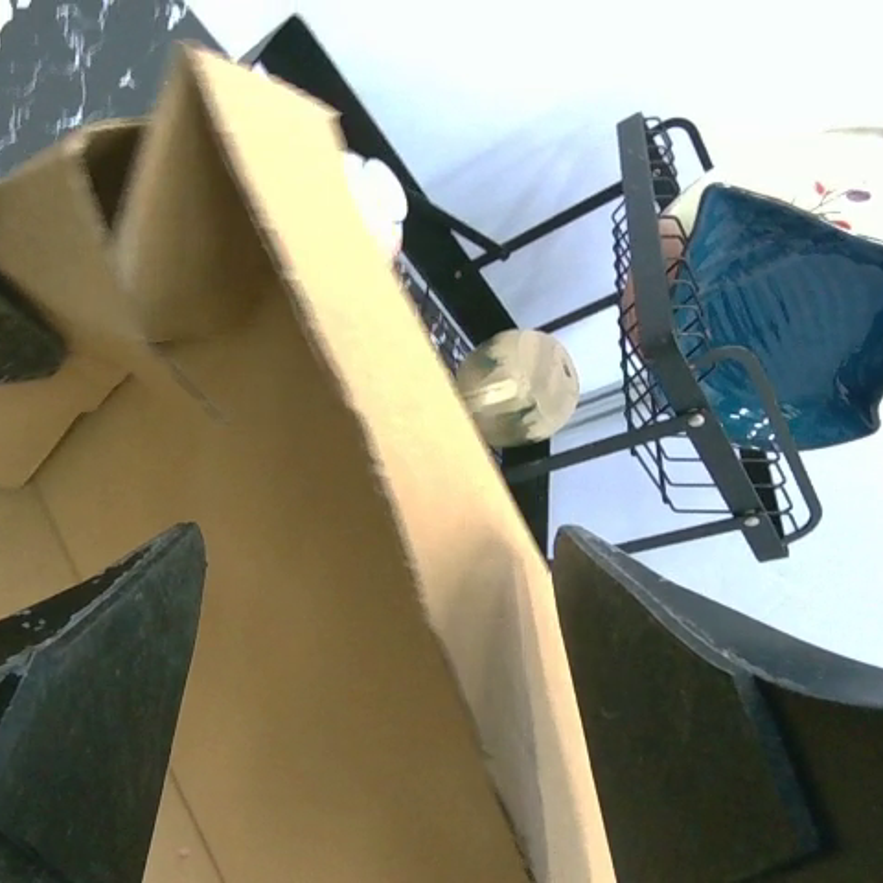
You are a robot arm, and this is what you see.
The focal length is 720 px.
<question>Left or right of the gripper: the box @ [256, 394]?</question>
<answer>Left.</answer>
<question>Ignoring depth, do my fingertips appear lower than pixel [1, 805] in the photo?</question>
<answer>No.</answer>
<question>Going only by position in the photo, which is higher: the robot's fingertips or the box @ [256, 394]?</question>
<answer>The box @ [256, 394].</answer>
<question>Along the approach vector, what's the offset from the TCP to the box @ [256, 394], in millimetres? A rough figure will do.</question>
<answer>Approx. 50 millimetres.</answer>
